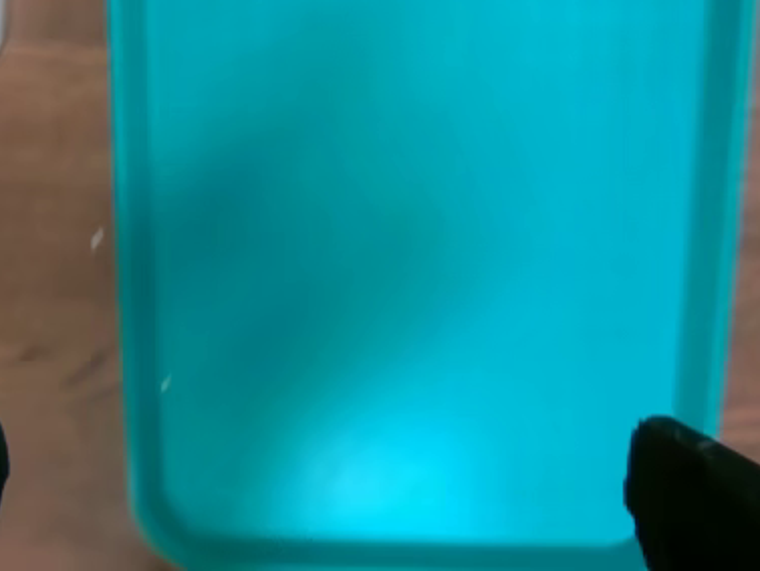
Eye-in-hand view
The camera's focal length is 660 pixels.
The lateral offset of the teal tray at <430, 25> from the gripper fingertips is 5.5 centimetres right.
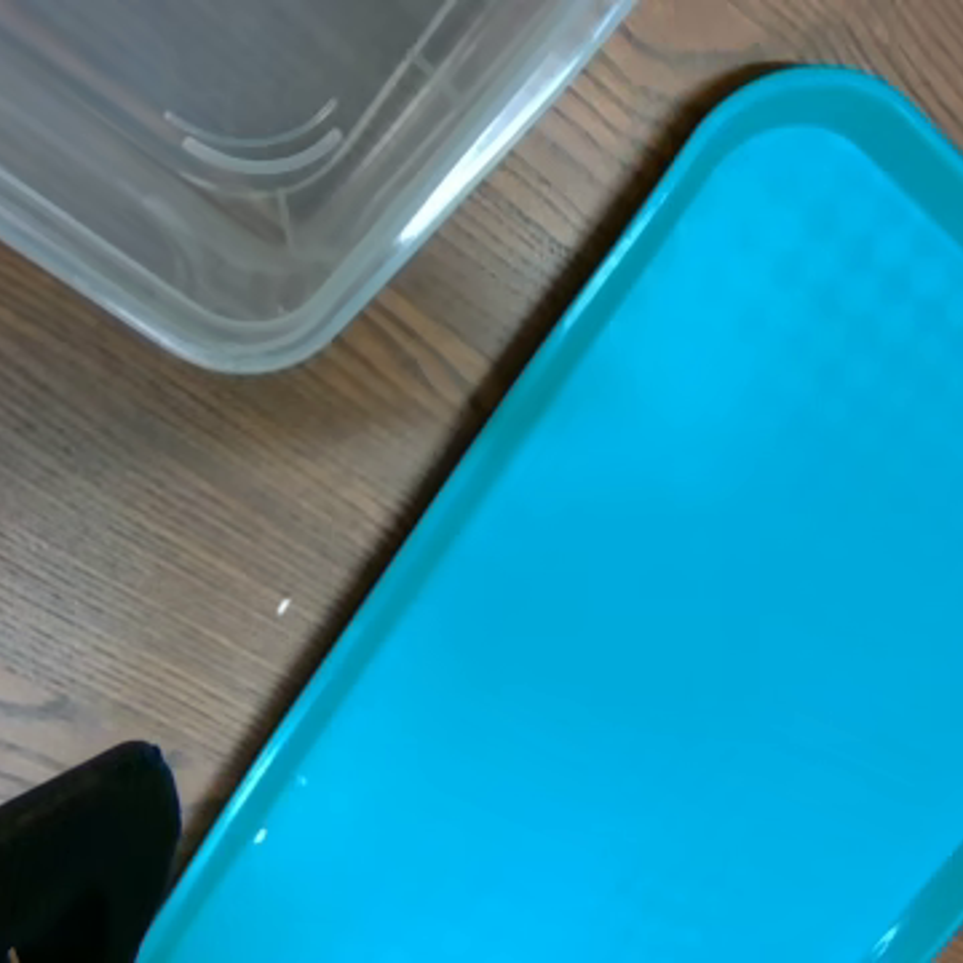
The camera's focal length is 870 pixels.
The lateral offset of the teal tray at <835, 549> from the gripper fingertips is 8.9 centimetres right.
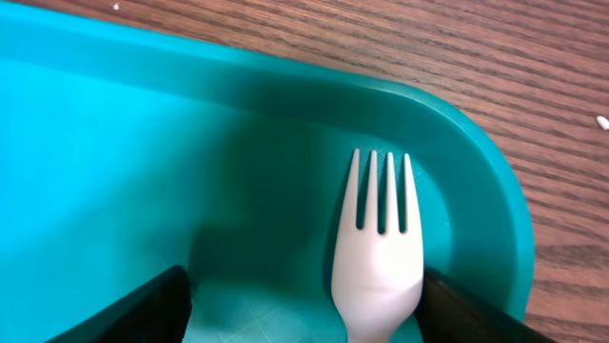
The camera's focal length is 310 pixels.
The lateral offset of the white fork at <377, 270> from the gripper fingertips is 2.2 centimetres right.
